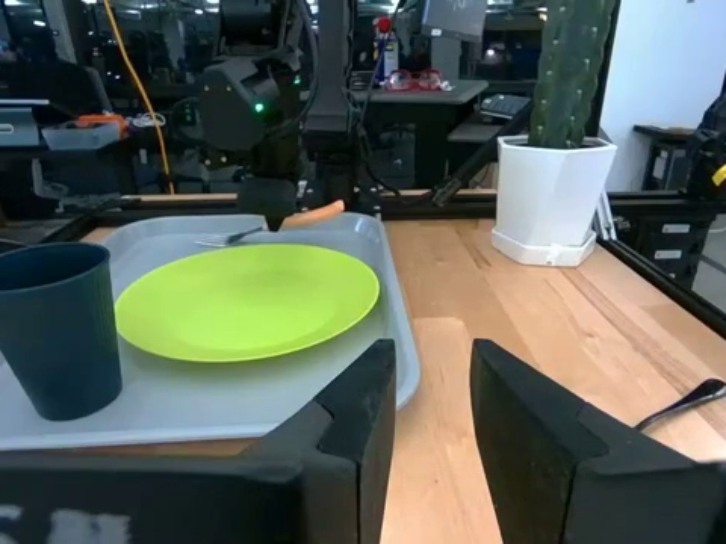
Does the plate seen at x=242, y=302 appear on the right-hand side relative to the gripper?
No

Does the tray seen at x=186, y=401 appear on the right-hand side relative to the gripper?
No

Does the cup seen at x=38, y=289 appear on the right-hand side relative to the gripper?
No

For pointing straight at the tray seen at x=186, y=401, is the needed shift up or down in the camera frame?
Down

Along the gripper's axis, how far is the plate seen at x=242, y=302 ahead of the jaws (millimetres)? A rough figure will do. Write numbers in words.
Three hundred fifty-three millimetres

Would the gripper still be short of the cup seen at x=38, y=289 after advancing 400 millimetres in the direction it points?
No

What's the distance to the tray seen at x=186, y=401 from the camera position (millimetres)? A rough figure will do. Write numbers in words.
Three hundred fifty-four millimetres

